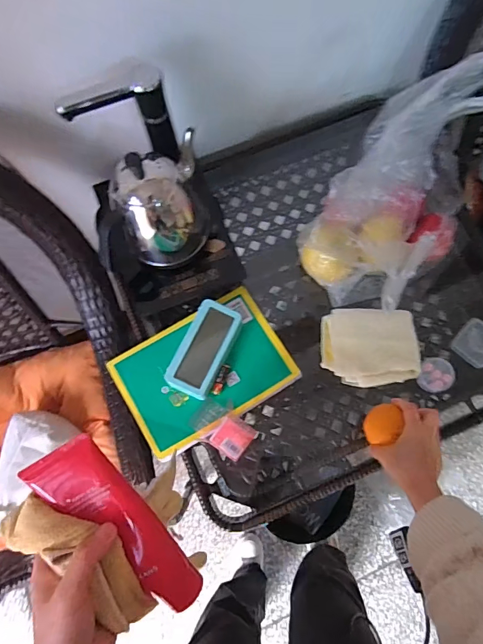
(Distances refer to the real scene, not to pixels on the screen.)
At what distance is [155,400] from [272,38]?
0.657 meters

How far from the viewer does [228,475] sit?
621mm

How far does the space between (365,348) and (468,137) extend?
2.136 feet

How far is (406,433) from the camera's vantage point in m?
0.501

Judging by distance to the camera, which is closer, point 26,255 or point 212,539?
point 26,255

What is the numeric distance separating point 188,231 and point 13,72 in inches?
13.90

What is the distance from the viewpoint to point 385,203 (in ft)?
1.799

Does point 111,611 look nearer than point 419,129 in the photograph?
Yes

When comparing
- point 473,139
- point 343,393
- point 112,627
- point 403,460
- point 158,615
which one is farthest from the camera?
point 158,615

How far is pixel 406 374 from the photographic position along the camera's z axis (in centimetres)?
62.0

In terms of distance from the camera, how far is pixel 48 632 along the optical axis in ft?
0.859

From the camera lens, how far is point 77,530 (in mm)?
290

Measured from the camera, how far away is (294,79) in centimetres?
80.8

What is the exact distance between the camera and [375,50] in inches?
30.28

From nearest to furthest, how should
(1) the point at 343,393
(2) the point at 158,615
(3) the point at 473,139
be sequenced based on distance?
(1) the point at 343,393, (3) the point at 473,139, (2) the point at 158,615

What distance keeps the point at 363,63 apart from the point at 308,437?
67.1 cm

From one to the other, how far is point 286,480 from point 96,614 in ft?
1.292

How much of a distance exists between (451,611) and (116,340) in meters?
0.659

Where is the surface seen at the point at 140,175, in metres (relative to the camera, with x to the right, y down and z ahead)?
(-0.131, -0.187, 0.579)

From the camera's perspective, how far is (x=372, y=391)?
67.1 centimetres

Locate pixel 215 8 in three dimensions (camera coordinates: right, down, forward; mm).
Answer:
(-38, -513, 758)

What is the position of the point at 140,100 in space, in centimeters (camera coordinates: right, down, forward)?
(-13.1, -28.9, 60.0)
